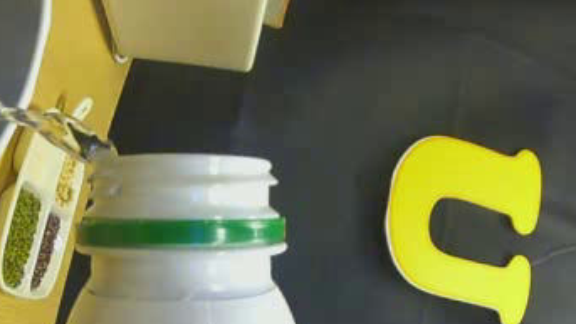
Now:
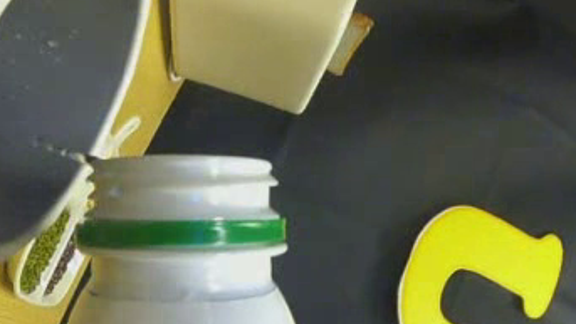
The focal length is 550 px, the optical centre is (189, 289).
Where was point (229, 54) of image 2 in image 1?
[166, 25]
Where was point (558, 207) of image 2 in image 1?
[526, 123]
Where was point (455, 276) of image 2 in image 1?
[439, 205]
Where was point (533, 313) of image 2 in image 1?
[524, 229]
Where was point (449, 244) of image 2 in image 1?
[426, 174]
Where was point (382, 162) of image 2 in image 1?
[340, 107]
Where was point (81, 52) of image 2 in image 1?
out of view
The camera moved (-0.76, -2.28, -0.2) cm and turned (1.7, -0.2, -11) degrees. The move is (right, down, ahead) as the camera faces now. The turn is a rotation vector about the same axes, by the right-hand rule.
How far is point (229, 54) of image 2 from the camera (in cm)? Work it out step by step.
Same point in image 1: (166, 25)
Lens distortion: too large to triangulate
Depth by eye ≈ 54.9 cm
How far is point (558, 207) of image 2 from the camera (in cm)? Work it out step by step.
Same point in image 1: (526, 123)
Lens distortion: too large to triangulate
Depth by eye ≈ 91.4 cm
